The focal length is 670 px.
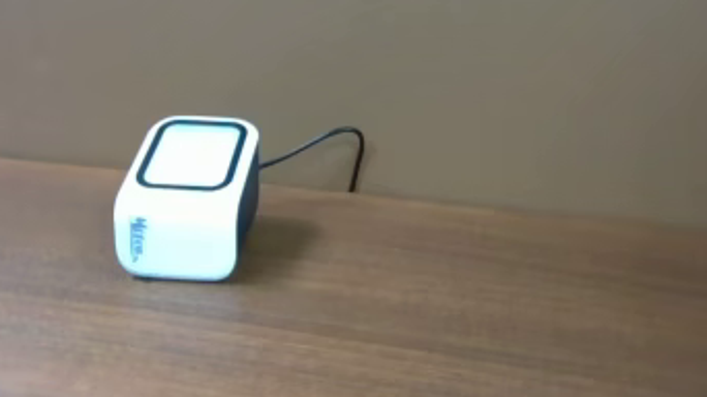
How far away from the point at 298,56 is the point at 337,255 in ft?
0.628

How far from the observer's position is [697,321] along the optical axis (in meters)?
0.455

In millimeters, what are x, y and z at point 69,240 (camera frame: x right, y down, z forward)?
(-227, 35, 549)

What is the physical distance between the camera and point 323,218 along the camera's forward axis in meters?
0.597

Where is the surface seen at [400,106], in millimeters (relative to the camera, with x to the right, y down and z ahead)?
(43, -83, 608)

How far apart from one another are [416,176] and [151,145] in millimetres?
240

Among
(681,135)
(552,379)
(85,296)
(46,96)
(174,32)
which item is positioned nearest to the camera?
(552,379)

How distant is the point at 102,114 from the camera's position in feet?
2.214

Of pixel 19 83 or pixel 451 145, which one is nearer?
pixel 451 145

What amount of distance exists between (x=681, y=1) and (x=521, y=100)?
0.481ft

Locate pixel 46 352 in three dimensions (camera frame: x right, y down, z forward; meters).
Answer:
(-0.187, 0.094, 0.415)

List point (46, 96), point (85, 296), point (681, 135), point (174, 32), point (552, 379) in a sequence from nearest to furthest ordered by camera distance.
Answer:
point (552, 379) → point (85, 296) → point (681, 135) → point (174, 32) → point (46, 96)

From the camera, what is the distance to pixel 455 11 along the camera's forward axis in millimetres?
564

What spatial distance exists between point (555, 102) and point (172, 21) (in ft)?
1.146

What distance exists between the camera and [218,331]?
17.21 inches

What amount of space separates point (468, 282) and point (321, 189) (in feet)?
0.681

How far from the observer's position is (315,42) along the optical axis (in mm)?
601

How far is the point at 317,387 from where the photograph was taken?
38.8 cm

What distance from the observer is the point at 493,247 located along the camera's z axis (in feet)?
1.814

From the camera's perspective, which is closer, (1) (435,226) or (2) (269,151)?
(1) (435,226)

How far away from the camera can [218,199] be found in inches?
18.96

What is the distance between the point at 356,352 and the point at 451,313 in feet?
0.262

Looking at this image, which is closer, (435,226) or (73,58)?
(435,226)
